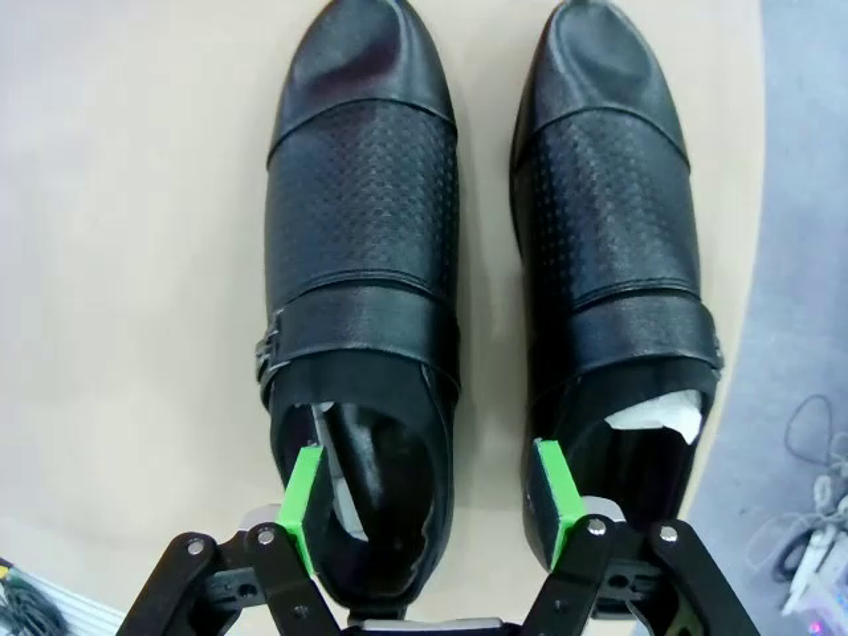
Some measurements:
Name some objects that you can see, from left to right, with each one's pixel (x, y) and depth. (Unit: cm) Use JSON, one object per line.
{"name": "black leather shoe", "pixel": [357, 358], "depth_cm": 14.6}
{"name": "black leather shoe", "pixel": [602, 202], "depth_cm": 16.6}
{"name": "white tissue paper", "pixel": [681, 412], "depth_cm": 14.6}
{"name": "black cable", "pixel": [789, 559], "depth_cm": 139.5}

